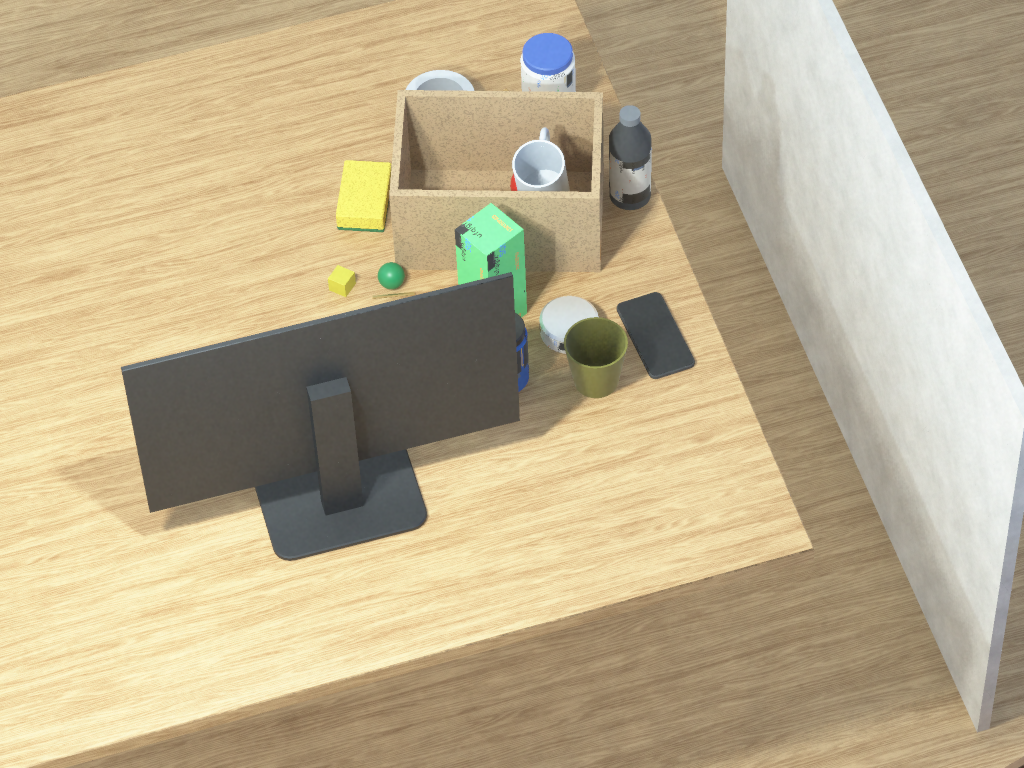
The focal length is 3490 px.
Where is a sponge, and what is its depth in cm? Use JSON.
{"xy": [364, 196], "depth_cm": 516.1}
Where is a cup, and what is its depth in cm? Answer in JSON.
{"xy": [595, 355], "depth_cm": 499.4}
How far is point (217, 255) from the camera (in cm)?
514.6
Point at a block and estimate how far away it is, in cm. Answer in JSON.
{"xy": [341, 281], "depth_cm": 507.4}
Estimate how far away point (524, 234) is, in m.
5.043
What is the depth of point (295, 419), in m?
4.703
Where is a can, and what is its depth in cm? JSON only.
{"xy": [562, 319], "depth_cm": 501.3}
